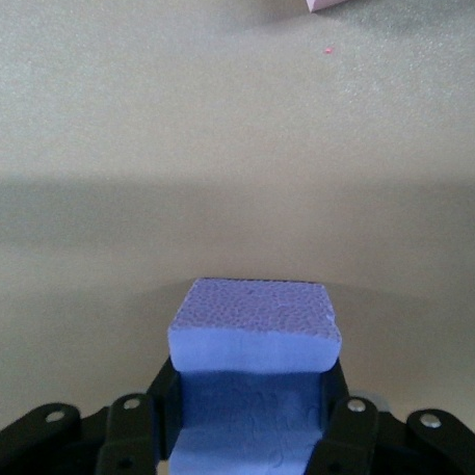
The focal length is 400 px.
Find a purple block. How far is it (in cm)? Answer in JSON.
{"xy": [233, 324], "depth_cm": 13.2}
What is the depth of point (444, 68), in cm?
17.1
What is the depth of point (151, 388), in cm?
12.8
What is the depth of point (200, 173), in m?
0.177
